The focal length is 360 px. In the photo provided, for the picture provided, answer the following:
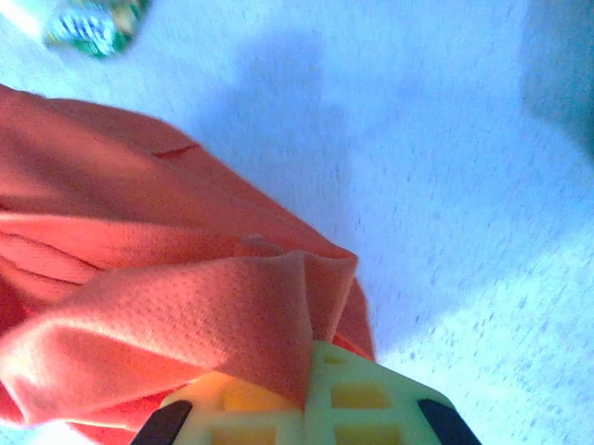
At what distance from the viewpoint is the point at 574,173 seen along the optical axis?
0.329 meters

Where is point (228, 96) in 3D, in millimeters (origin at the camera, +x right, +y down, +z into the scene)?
(-82, -152, 426)

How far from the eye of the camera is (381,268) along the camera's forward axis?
33.6 cm

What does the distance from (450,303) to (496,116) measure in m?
0.194

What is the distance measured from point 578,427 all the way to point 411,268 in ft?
0.553

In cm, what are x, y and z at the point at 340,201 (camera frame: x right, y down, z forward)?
(4.1, -2.5, 36.2)

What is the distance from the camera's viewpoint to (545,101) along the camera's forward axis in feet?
1.163

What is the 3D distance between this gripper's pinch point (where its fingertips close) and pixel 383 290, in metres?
0.250

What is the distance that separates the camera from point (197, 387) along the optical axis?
0.068 meters

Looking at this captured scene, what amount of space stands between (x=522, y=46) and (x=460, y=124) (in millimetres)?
112

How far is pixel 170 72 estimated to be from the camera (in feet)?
1.491

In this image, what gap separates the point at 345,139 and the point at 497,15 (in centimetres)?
21.9

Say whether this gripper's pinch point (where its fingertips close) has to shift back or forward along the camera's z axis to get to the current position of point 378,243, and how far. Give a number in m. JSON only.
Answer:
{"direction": "forward", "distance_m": 0.250}

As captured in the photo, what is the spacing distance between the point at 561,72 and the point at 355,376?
42.5cm

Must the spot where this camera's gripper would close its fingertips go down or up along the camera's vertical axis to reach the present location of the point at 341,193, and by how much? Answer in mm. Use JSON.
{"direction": "up", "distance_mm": 68}

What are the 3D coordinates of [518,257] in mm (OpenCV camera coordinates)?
(193, 27, 317)

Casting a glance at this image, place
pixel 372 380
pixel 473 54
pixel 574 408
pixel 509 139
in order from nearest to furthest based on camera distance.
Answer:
pixel 372 380, pixel 574 408, pixel 509 139, pixel 473 54

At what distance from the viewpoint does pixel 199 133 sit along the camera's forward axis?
1.373 ft

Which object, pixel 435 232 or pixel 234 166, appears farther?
pixel 234 166

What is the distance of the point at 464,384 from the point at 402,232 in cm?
13.8

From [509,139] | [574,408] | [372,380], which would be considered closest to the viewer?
[372,380]

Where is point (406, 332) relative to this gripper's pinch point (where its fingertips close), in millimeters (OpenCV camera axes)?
(93, 58, 222)

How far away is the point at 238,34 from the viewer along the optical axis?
45.3 centimetres

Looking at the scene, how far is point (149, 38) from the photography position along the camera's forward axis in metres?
0.480

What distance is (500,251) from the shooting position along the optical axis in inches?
12.64

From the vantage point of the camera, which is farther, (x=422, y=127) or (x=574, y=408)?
(x=422, y=127)
